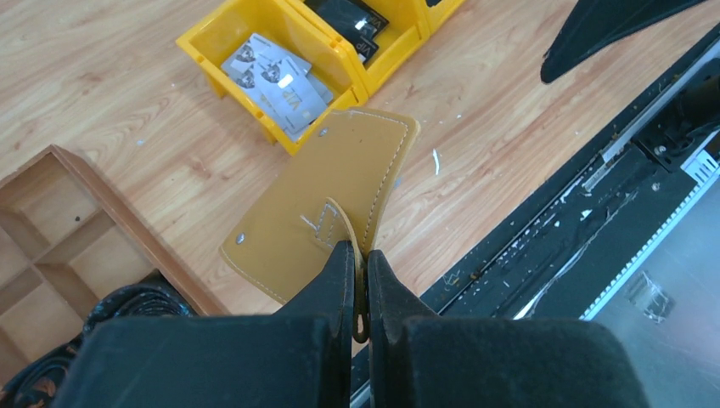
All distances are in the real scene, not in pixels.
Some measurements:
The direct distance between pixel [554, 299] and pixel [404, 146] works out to 0.391 m.
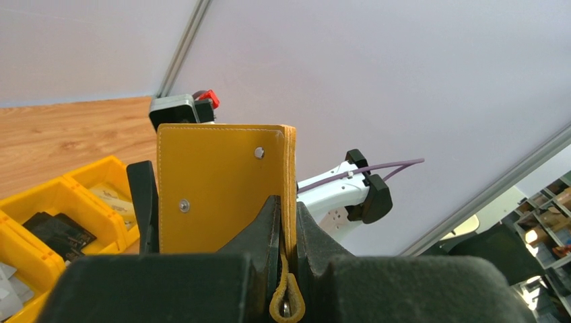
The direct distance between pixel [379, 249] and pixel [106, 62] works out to 1.009 m.
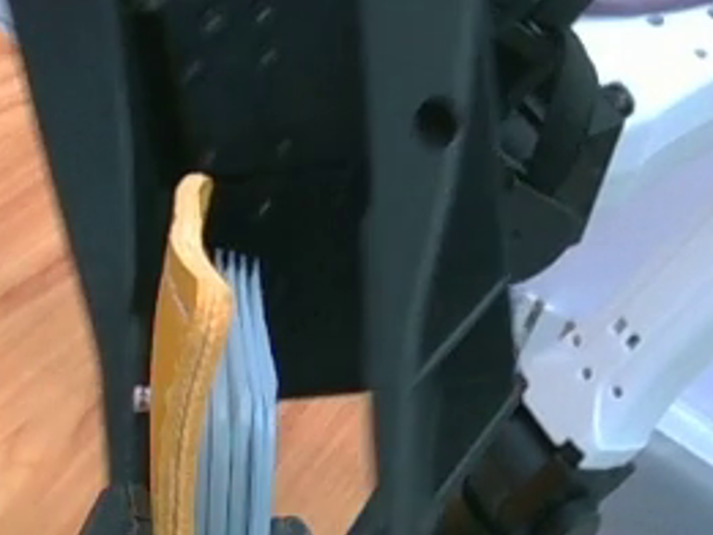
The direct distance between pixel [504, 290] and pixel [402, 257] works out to 0.039 m.
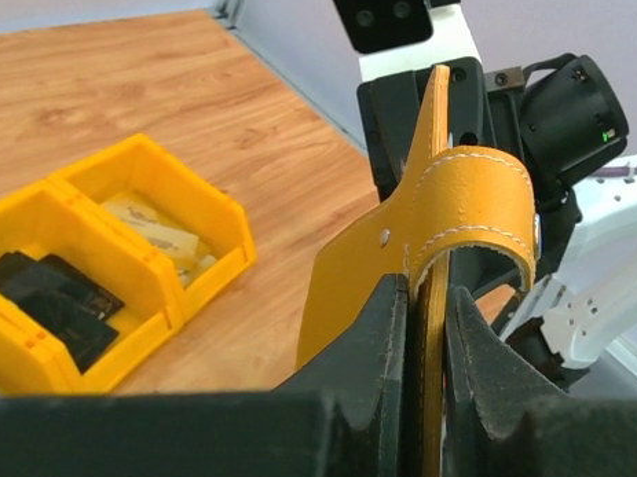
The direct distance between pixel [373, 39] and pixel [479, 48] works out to 0.648 m.
